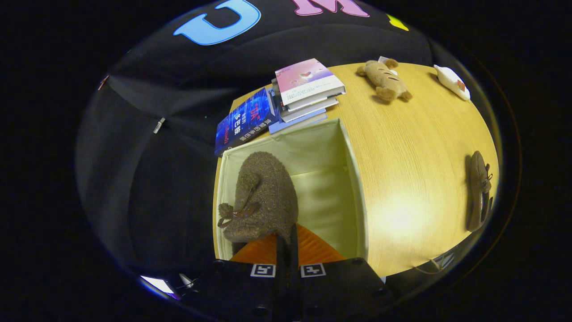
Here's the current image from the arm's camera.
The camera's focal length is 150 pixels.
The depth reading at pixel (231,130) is 47.5 cm.
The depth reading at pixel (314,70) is 35.2 cm.
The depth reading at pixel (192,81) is 50.0 cm.
